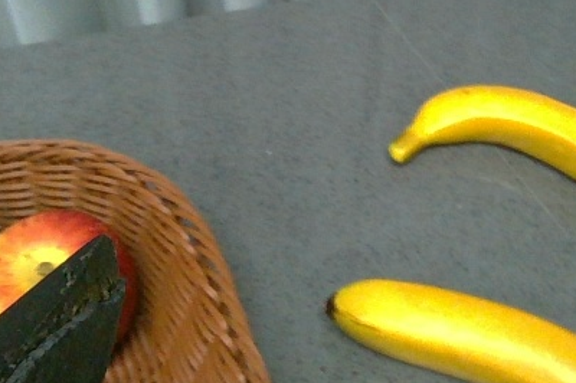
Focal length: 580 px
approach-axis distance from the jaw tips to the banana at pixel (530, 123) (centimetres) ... 26
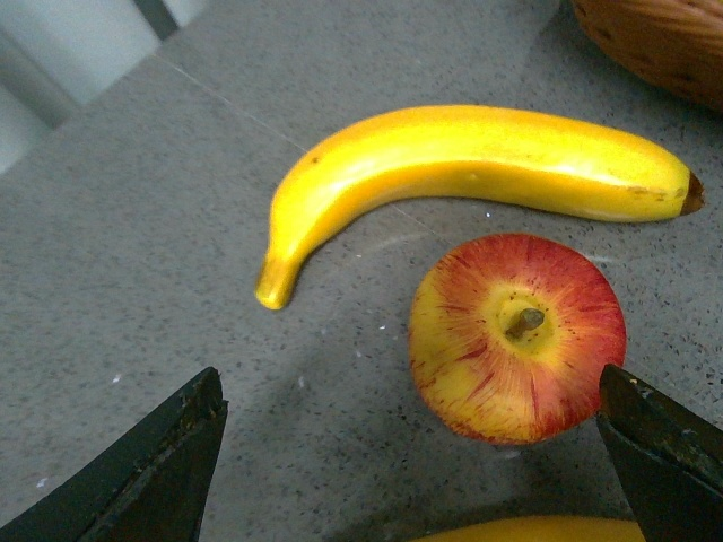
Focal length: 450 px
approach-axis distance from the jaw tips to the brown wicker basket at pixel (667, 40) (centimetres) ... 13
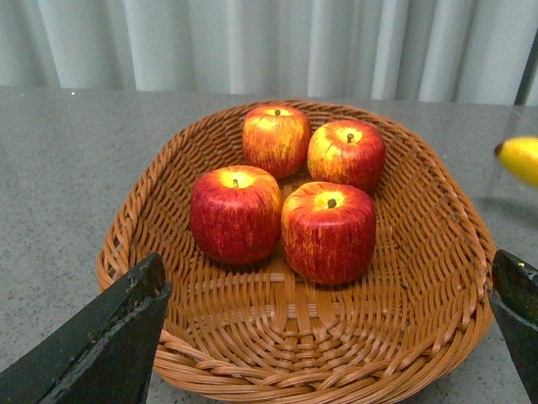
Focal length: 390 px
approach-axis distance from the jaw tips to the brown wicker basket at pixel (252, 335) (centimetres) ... 8
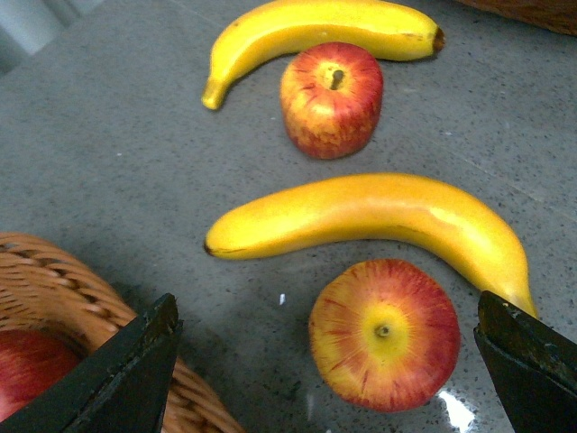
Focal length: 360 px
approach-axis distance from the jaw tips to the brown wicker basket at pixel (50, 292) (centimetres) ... 8
